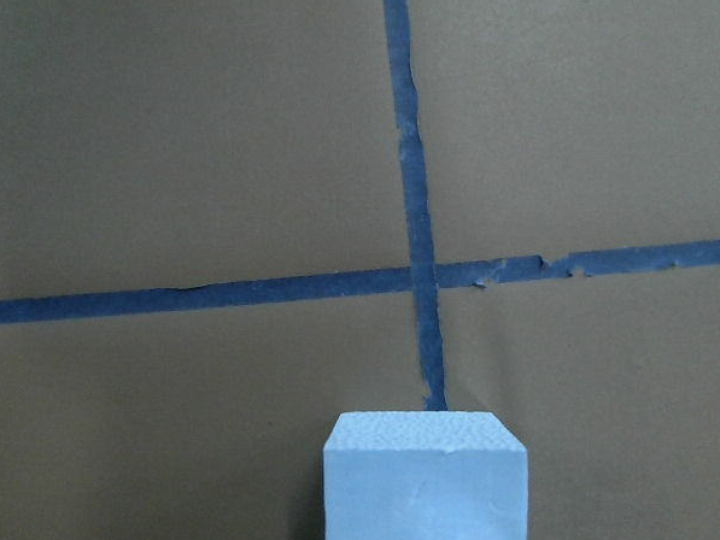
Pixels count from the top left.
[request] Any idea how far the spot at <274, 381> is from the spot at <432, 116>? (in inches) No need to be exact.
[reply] 5in.
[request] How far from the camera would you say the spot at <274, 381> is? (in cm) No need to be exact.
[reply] 22cm.
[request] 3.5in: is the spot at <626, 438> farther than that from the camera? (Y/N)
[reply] Y.
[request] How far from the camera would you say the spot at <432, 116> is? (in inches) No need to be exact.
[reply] 9in.
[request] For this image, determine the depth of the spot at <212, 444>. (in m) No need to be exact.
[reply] 0.22m.
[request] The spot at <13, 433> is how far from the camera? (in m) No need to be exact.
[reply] 0.23m.
